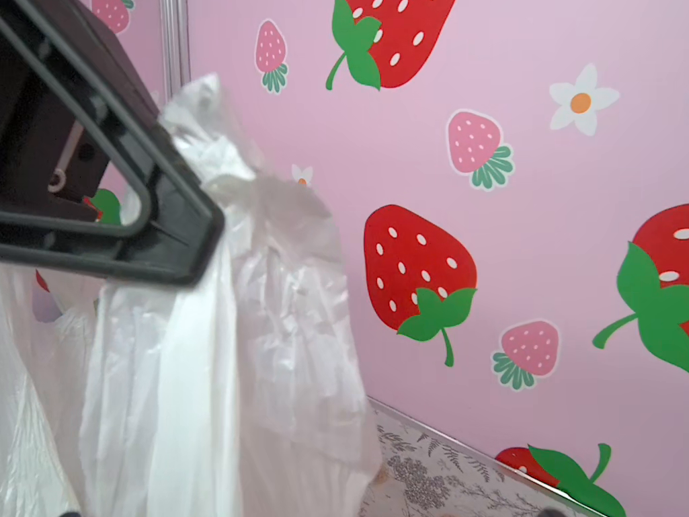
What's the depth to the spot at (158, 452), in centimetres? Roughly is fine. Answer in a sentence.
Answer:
The z-distance from the camera to the spot at (158, 452) is 9 centimetres.
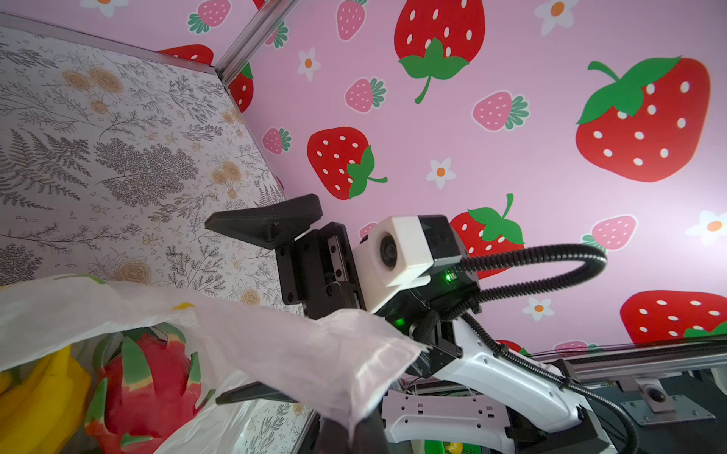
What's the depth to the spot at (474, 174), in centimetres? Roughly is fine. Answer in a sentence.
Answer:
The z-distance from the camera to the spot at (474, 174) is 55 centimetres.
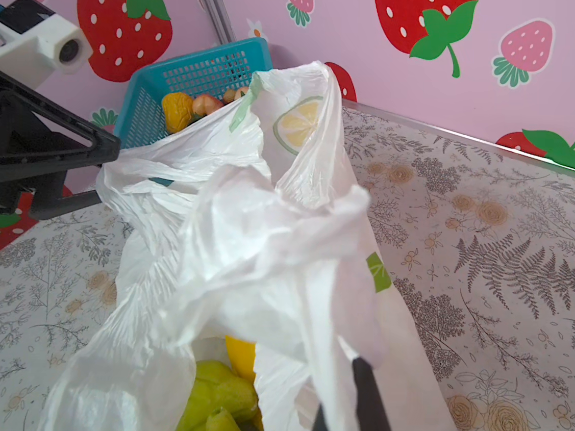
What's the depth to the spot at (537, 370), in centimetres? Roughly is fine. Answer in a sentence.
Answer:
The z-distance from the camera to the spot at (537, 370) is 32 centimetres.
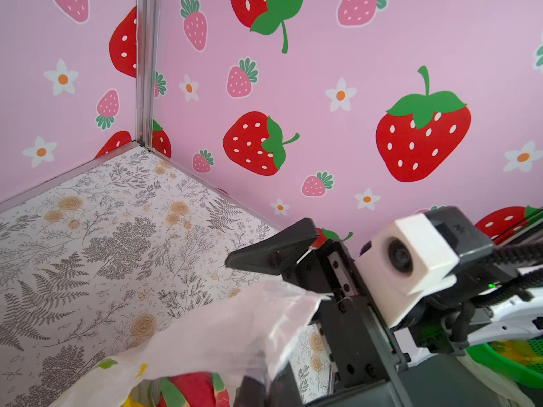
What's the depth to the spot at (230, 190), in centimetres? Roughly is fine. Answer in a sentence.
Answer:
The z-distance from the camera to the spot at (230, 190) is 75 centimetres.
